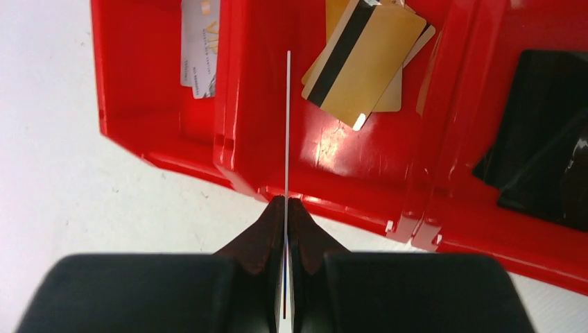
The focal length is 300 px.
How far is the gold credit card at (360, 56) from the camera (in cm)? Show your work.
True size ≈ 5.5 cm
Edge pixels: (329, 38), (393, 76)
Size in pixels = sqrt((393 - 329)^2 + (76 - 38)^2) = 74 px
Depth = focal length * true size / size in pixels = 300 * 5.5 / 74 = 22.3 cm
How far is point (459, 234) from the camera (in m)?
0.18
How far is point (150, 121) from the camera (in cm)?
27.0
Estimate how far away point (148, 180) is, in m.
0.34
